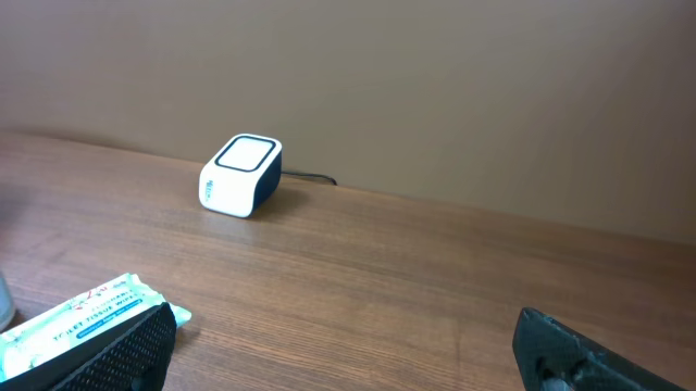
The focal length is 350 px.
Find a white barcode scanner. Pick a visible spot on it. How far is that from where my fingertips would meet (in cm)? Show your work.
Where the fingertips would meet: at (344, 323), depth ≈ 9.5 cm
White barcode scanner: at (240, 174), depth ≈ 49.5 cm
Forward = object depth - fingertip depth = 49.5 - 9.5 = 40.0 cm
Right of the fingertips ≈ -14.6 cm
Down from the fingertips ≈ -6.3 cm
Total distance = sqrt(forward^2 + right^2 + down^2) = sqrt(40.0^2 + (-14.6)^2 + (-6.3)^2) = 43.0 cm
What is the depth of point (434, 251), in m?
0.480
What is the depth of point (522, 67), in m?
0.516
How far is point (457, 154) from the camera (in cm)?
58.9
